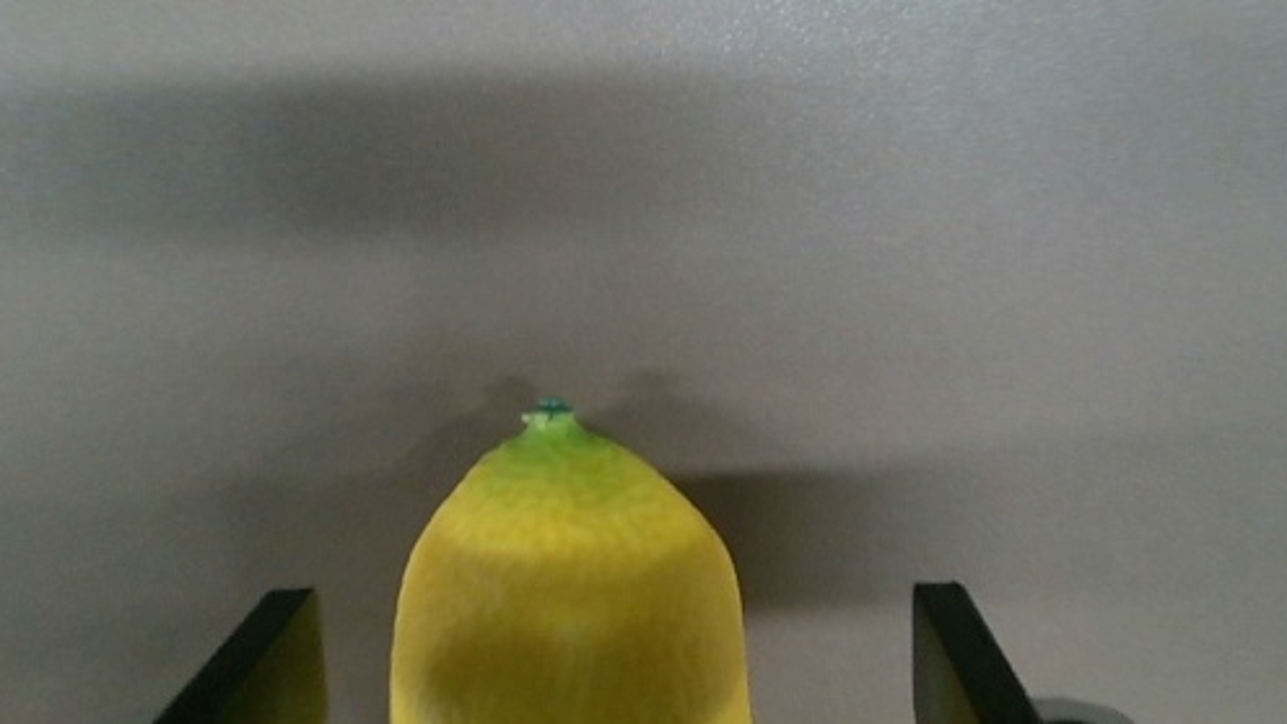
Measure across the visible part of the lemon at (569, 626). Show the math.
Real span: about 5.5 cm
Endpoints: (395, 626), (740, 626)
Apparent span = 740 - 395 = 345 px
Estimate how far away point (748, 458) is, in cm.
19.5
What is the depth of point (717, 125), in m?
0.18
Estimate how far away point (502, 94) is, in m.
0.18
